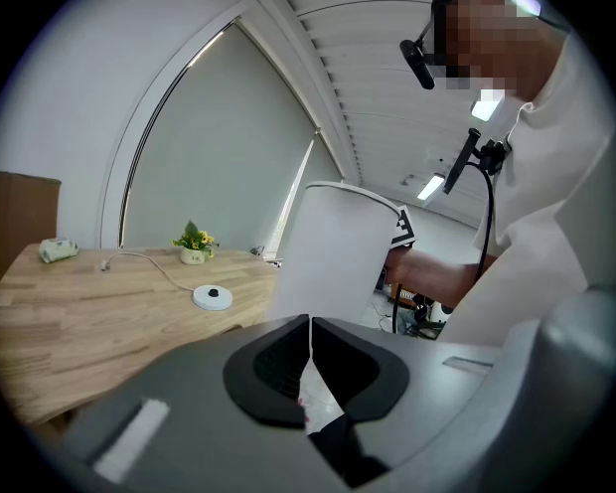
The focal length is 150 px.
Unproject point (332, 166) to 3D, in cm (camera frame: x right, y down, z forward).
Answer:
(50.3, -165.9, 286.7)

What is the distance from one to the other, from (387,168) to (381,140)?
3.009 feet

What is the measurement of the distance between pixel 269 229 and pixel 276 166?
2.589 feet

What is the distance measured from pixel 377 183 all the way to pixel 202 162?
4.167 meters

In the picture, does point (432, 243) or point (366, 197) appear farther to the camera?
point (432, 243)

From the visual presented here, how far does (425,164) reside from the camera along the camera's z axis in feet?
6.936

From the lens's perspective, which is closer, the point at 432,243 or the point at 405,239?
the point at 405,239

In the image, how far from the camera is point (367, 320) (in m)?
2.217

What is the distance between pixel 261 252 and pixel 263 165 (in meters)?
1.028

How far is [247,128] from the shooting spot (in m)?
1.101

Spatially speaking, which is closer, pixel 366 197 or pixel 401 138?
pixel 366 197

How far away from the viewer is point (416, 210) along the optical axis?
3592 millimetres

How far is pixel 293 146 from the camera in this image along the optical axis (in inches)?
67.54

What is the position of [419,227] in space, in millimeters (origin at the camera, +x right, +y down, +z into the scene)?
(3057, -526, 3537)

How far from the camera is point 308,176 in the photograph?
2.274m

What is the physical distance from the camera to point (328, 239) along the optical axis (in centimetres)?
14.3

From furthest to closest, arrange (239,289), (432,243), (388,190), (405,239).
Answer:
(388,190), (432,243), (239,289), (405,239)

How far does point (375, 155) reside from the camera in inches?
103.24

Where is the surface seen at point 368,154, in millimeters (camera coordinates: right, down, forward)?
(1242, -1905, 2696)

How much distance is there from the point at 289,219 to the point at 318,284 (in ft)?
7.191

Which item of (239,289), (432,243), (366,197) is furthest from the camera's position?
(432,243)

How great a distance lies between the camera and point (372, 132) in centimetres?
201.3

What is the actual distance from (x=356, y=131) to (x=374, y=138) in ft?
1.095
